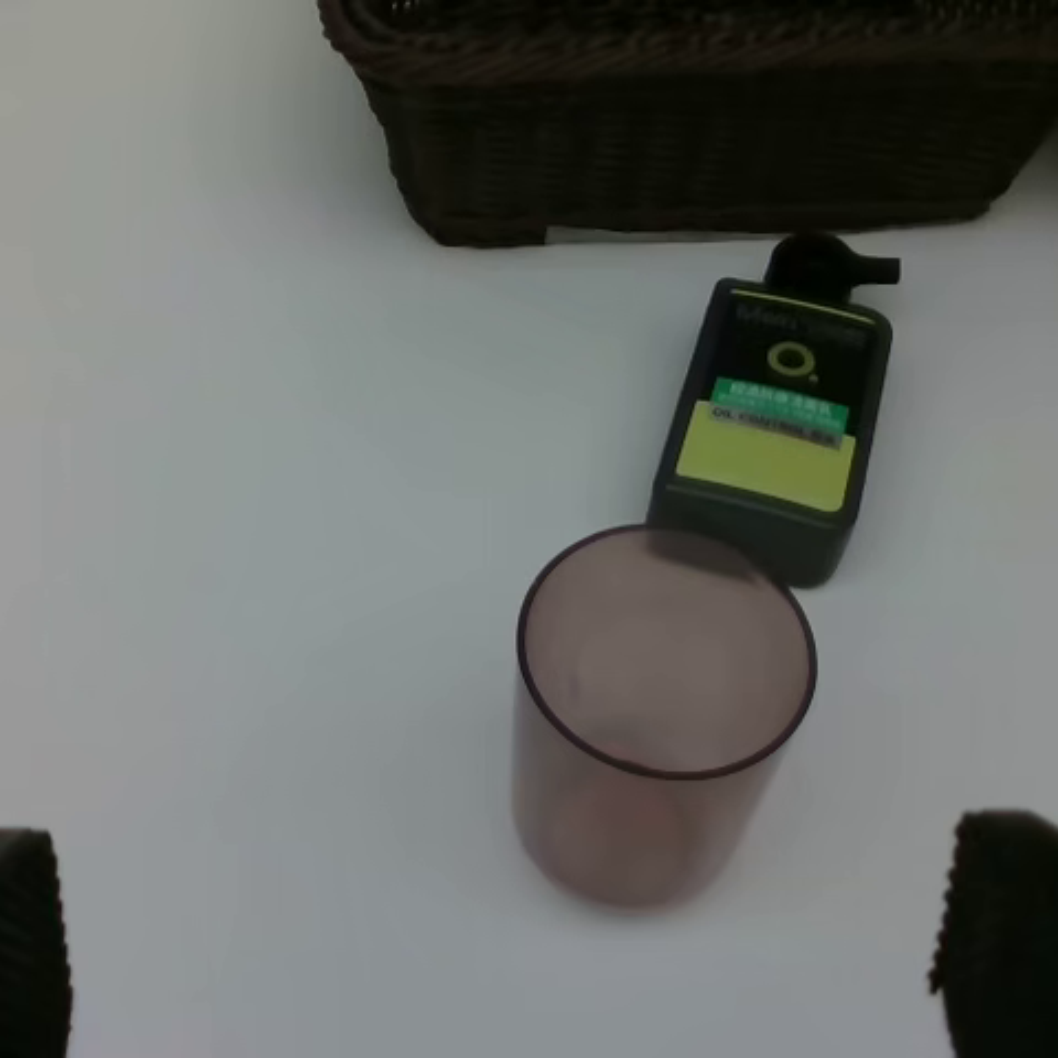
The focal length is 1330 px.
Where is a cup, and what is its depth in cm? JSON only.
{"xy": [666, 655], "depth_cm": 36.1}
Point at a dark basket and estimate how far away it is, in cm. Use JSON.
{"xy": [534, 115], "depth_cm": 47.4}
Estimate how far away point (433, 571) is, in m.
0.44
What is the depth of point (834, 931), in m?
0.38
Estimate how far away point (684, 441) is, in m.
0.43
